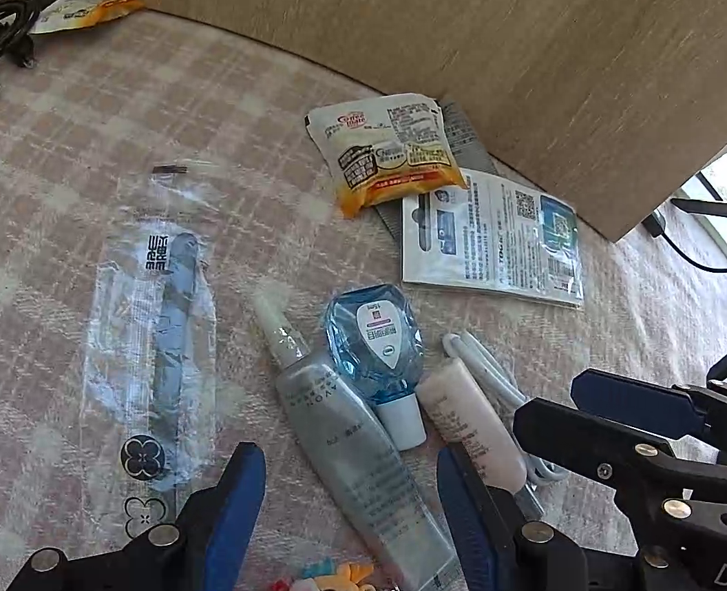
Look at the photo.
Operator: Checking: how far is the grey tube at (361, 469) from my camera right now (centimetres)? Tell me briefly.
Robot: Somewhere near 12.3 centimetres.
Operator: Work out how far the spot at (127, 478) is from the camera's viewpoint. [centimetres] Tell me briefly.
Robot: Around 10.5 centimetres.
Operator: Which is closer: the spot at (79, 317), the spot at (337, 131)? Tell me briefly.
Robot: It's the spot at (79, 317).
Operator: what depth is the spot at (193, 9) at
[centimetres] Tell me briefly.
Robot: Looks like 17.5 centimetres.
